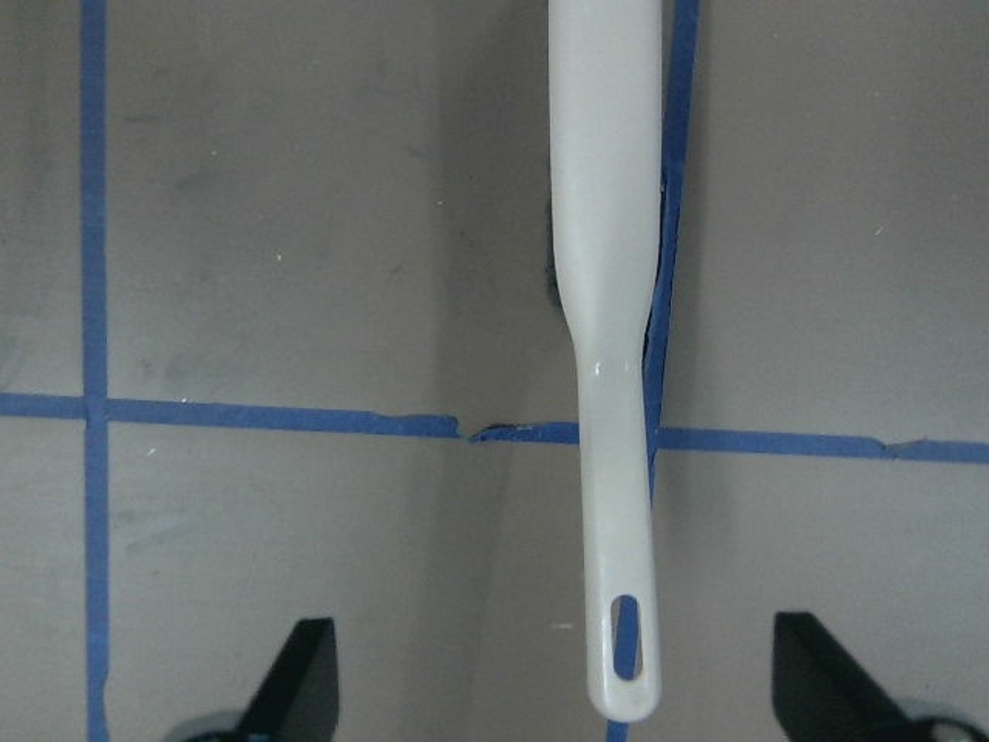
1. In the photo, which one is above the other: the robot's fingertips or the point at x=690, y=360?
the point at x=690, y=360
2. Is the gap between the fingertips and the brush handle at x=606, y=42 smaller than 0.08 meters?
nope
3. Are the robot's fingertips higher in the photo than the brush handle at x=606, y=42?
nope
